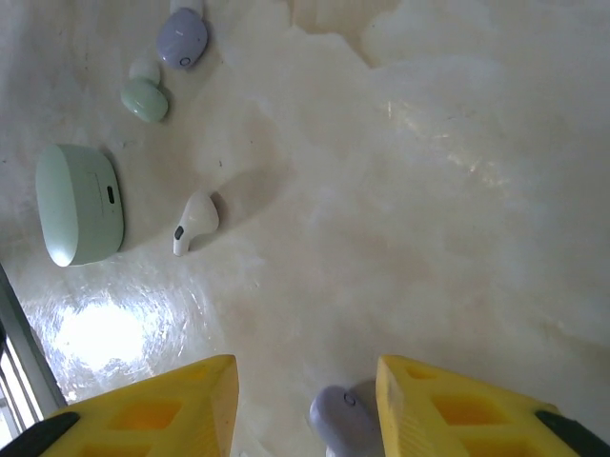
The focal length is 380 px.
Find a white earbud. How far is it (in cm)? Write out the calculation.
Pixel: (195, 222)
Opposite edges: (180, 219), (212, 232)
Span in pixels = sqrt((212 - 180)**2 + (232 - 219)**2) = 35 px
Actual span ~ 1.3 cm
Distance = focal length * actual span / span in pixels = 380 * 1.3 / 35 = 14.1 cm
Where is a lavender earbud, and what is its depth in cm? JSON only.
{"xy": [338, 419], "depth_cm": 11.0}
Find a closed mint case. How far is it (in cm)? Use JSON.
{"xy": [81, 203], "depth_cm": 16.7}
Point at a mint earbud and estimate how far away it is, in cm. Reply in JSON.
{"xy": [145, 99], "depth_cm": 15.2}
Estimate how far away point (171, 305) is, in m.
0.169
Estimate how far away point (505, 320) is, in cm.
9.1
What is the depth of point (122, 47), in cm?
17.7
